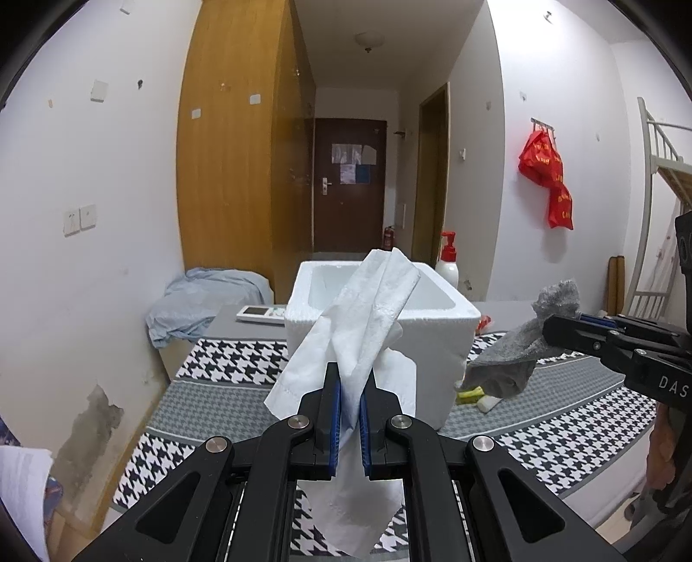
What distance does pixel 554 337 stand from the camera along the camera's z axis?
12.6 cm

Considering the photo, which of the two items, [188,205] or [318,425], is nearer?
[318,425]

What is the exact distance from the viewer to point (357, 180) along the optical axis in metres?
3.56

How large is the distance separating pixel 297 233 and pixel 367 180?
178.2 cm

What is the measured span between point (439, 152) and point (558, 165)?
1484mm

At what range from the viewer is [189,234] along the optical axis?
4.384 ft

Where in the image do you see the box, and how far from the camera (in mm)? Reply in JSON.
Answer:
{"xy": [433, 346], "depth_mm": 227}

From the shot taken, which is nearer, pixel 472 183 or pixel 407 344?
pixel 407 344

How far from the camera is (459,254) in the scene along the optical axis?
1829mm

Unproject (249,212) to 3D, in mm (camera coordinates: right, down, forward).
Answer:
(-532, -477, 1316)

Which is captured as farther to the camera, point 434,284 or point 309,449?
point 434,284

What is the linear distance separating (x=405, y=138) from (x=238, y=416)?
3579mm

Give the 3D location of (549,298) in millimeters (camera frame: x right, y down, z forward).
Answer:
(126, -2, 132)

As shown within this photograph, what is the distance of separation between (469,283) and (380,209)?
2423 mm

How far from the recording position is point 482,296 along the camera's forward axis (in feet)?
5.00

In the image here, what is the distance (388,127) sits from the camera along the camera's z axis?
3.23m

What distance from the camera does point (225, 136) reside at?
3.682ft

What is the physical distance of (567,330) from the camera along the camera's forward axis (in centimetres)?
11.8
